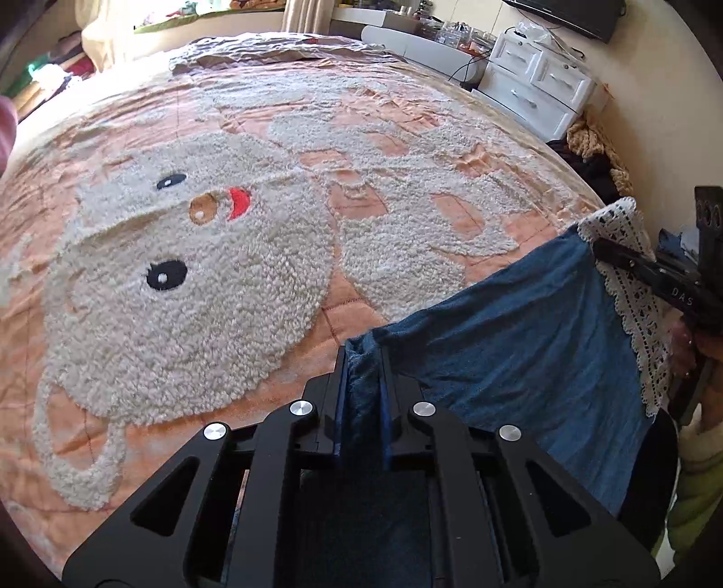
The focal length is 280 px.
* **additional distance the point at (519,246) beyond the blue pants at (520,326):** 0.092 m
* **farther from viewpoint the point at (301,449) vs the bed at (407,149):** the bed at (407,149)
* **the point at (428,286) observed depth:** 0.180 m
* **nearer to lens (the point at (215,177) / the point at (194,270)):** the point at (194,270)
* **the point at (127,242) z distance from camera:** 0.152 m
* **the point at (406,313) distance to camera:** 0.163 m
